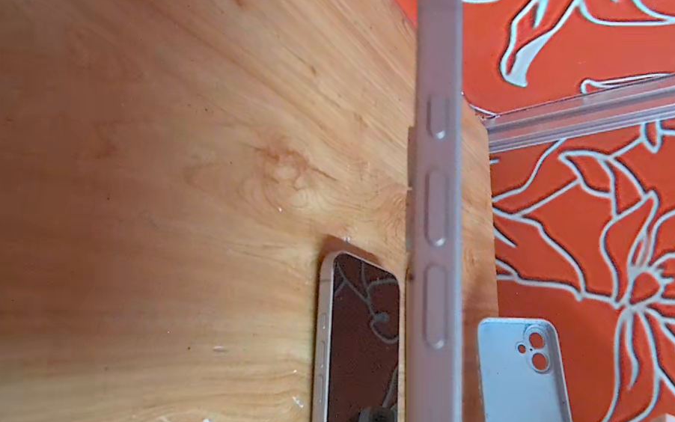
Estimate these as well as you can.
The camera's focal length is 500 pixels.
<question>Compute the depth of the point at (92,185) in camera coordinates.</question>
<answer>roughly 159 millimeters</answer>
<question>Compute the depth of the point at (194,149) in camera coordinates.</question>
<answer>roughly 193 millimeters</answer>
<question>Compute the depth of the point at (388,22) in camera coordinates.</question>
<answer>roughly 364 millimeters</answer>
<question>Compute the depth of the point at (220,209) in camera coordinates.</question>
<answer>roughly 198 millimeters</answer>
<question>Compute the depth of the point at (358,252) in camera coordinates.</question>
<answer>roughly 282 millimeters</answer>
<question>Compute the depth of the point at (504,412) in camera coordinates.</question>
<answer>roughly 379 millimeters</answer>
